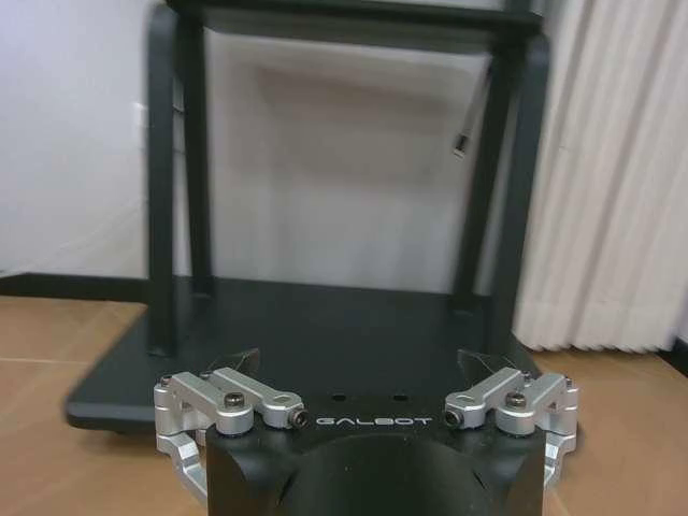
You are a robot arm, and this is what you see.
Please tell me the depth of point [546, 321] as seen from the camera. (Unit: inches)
33.5

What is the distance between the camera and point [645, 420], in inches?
28.6

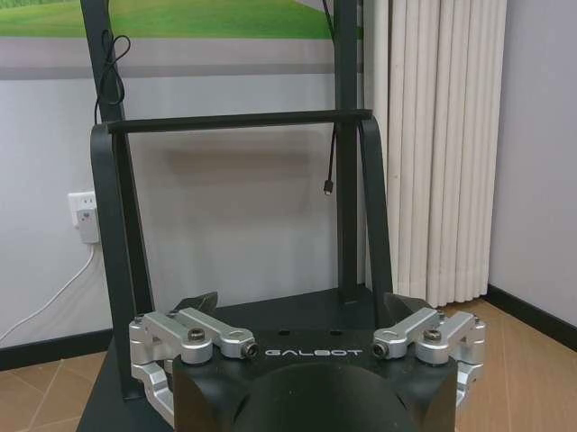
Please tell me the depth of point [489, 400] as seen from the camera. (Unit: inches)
28.8

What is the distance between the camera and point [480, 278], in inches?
41.8

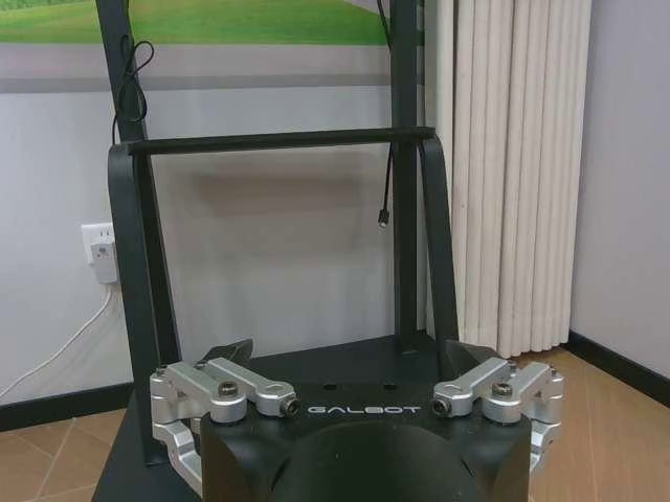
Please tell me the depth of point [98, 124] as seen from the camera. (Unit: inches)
31.8

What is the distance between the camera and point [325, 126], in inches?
36.7

